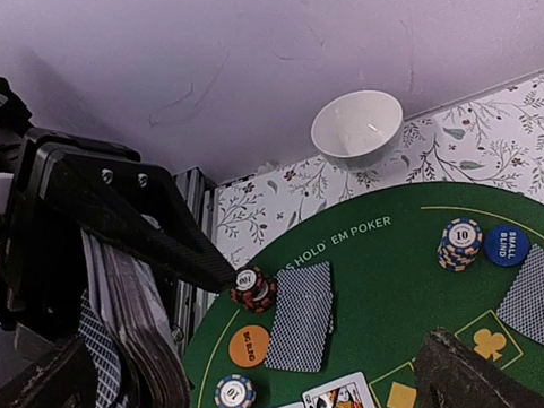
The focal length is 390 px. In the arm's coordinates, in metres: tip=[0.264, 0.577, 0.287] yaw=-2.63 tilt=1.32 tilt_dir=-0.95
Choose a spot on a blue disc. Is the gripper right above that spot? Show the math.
Blue disc: pixel (507, 245)
Where the gripper would land: below the picture
Gap right in the picture ~ 0.162 m
Gap up in the picture ~ 0.148 m
Picture right, in the arm's axes = (cos(yaw), sin(yaw)) = (cos(-2.63), sin(-2.63)) = (-0.872, -0.490)
Picture up, in the arm's axes = (-sin(yaw), cos(yaw)) = (0.490, -0.872)
Move = gap right * picture right + gap up * picture up = 0.162 * (-0.872, -0.490) + 0.148 * (0.490, -0.872) = (-0.069, -0.208) m
New position = tip + move = (0.264, 0.577) + (-0.069, -0.208) = (0.195, 0.369) m
Length of the move = sqrt((-0.069)**2 + (-0.208)**2) = 0.219 m
Lined up (within 0.02 m)? 0.219 >= 0.02, so no
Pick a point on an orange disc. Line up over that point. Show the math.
Orange disc: pixel (249, 344)
Where the gripper would land: below the picture
Gap right in the picture ~ -0.121 m
Gap up in the picture ~ 0.123 m
Picture right, in the arm's axes = (cos(yaw), sin(yaw)) = (cos(-2.63), sin(-2.63)) = (-0.872, -0.490)
Picture up, in the arm's axes = (-sin(yaw), cos(yaw)) = (0.490, -0.872)
Move = gap right * picture right + gap up * picture up = -0.121 * (-0.872, -0.490) + 0.123 * (0.490, -0.872) = (0.166, -0.048) m
New position = tip + move = (0.264, 0.577) + (0.166, -0.048) = (0.430, 0.529) m
Length of the move = sqrt(0.166**2 + (-0.048)**2) = 0.173 m
Lined up to begin with (within 0.02 m)? 0.173 >= 0.02, so no
